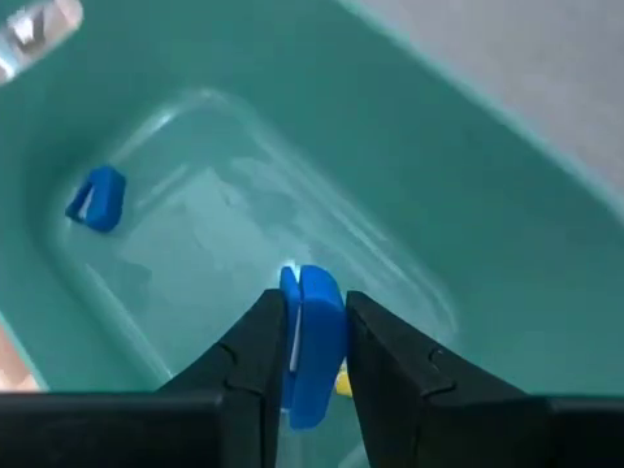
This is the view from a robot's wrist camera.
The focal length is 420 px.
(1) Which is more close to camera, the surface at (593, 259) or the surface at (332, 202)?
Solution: the surface at (593, 259)
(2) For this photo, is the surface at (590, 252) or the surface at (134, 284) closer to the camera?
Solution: the surface at (590, 252)
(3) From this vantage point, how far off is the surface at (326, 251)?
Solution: 245 millimeters
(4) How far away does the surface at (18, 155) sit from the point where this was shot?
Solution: 220 millimeters
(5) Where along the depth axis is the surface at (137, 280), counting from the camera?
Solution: 244 millimeters
